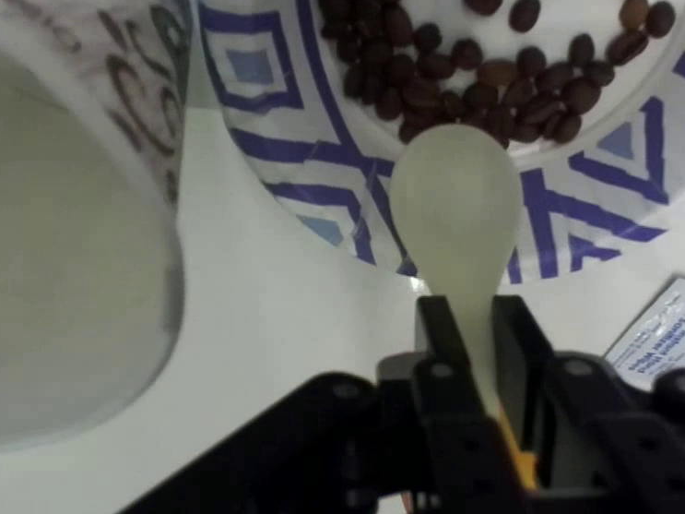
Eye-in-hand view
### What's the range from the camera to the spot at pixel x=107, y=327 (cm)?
12.9cm

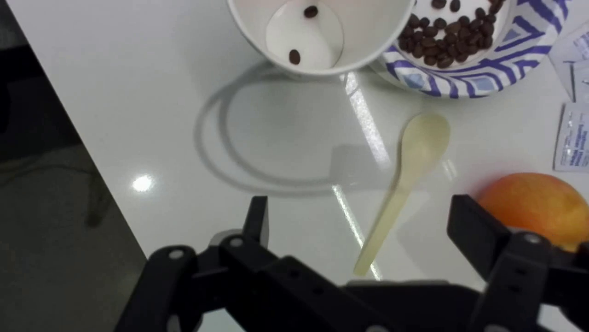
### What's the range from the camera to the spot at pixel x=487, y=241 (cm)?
12.9cm

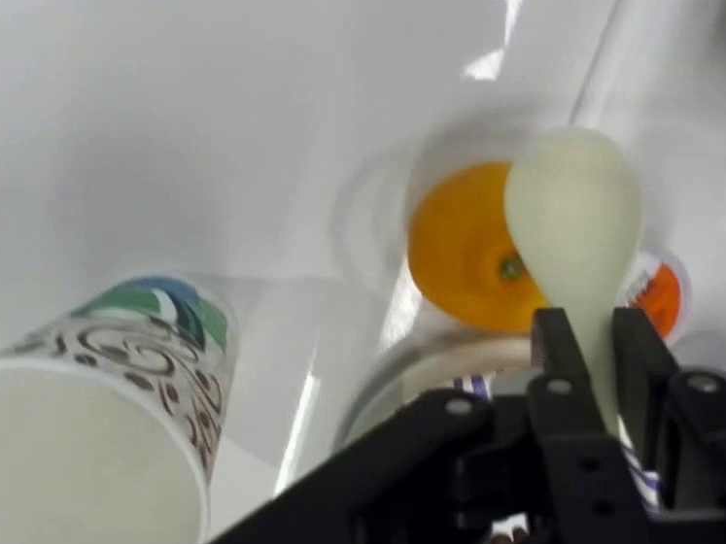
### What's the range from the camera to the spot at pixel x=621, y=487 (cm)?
8.9cm

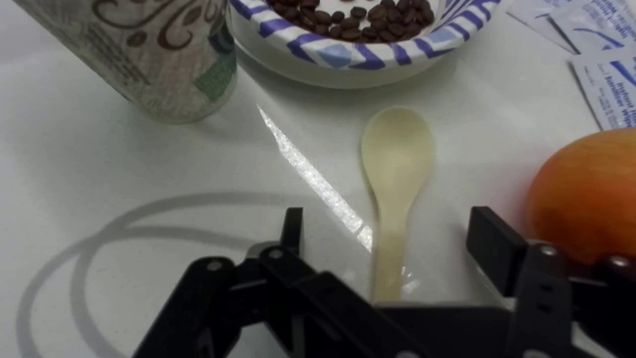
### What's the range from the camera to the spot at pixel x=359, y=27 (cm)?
21.1cm

